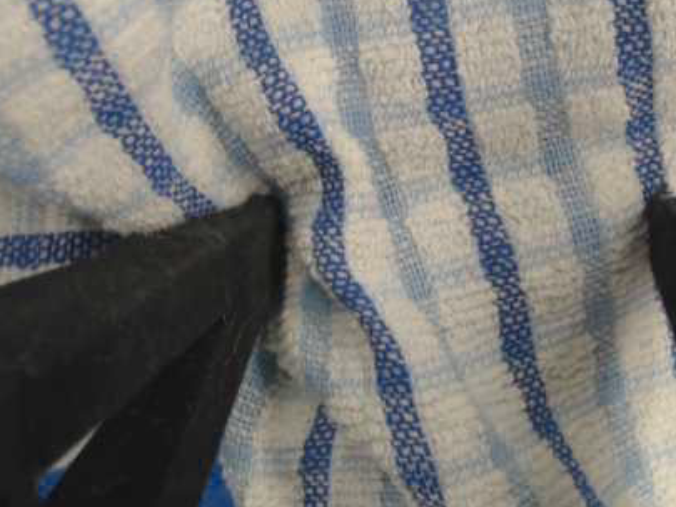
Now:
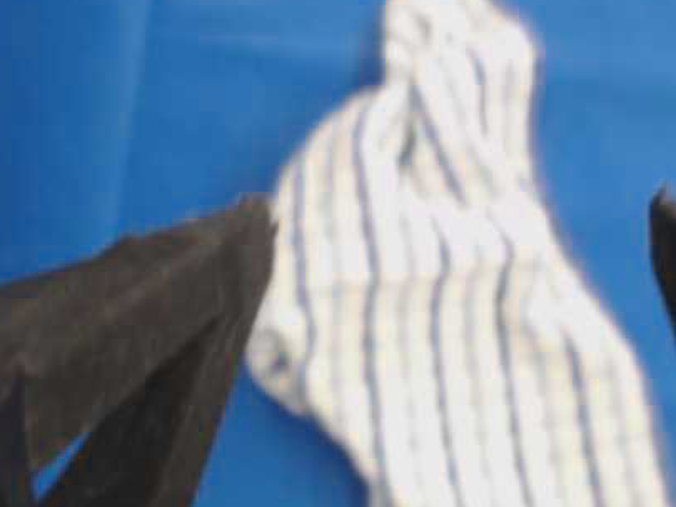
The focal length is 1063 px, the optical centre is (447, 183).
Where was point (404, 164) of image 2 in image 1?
out of view
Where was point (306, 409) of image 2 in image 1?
out of view
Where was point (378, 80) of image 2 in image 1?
out of view
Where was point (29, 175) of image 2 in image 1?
out of view
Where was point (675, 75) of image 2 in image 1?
out of view
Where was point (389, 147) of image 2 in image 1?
out of view
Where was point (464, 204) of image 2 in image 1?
out of view
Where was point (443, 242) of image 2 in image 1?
out of view
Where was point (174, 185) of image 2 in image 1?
out of view
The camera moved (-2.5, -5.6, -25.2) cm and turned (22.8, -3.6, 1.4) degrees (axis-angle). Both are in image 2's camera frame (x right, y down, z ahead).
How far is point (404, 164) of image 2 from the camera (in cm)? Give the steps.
In image 1: out of view, so can't triangulate
Depth: about 43.1 cm
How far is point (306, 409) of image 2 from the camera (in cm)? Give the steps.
In image 1: out of view, so can't triangulate
Depth: about 40.4 cm
